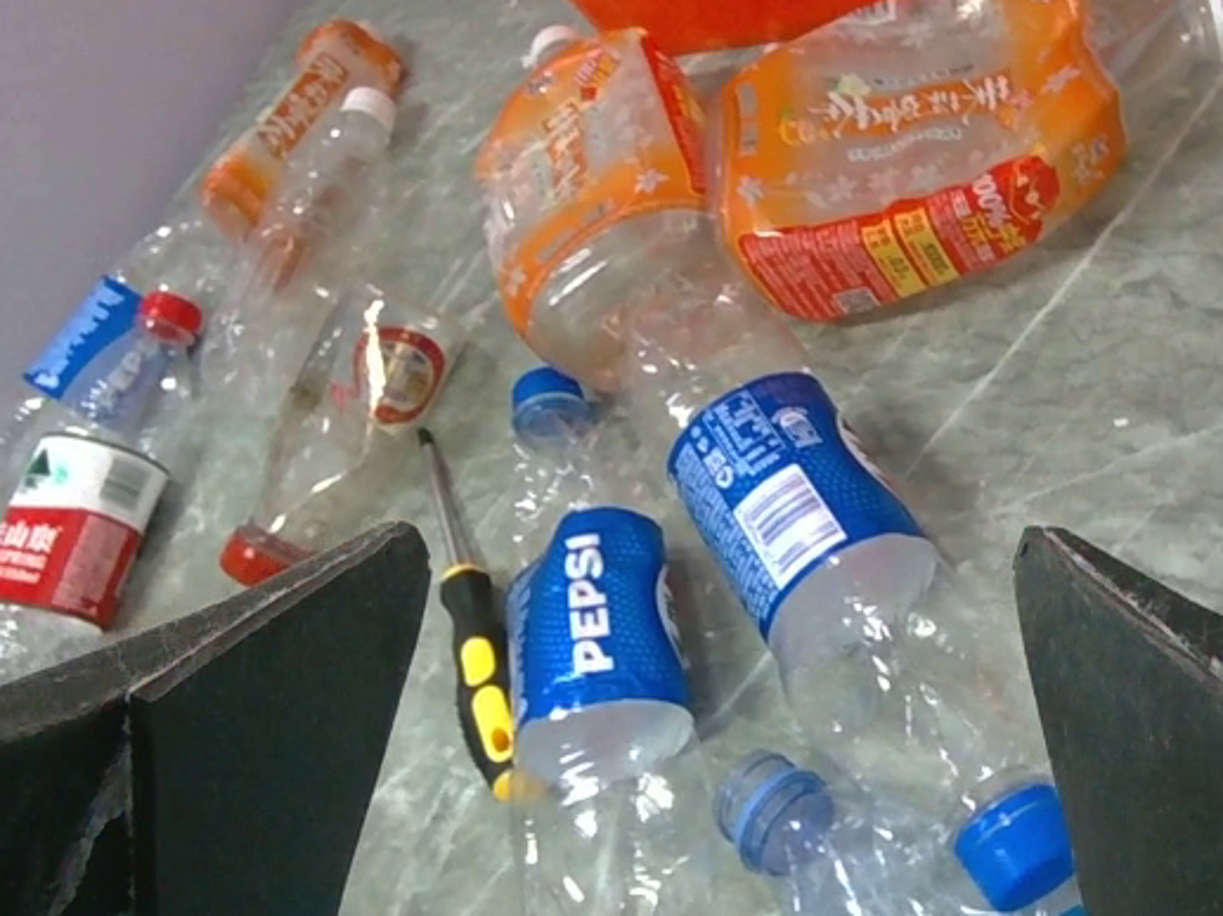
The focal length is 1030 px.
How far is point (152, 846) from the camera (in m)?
0.08
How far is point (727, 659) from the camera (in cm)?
35.8
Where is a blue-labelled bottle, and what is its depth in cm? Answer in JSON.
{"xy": [611, 796], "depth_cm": 29.5}
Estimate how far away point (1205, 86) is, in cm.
37.1
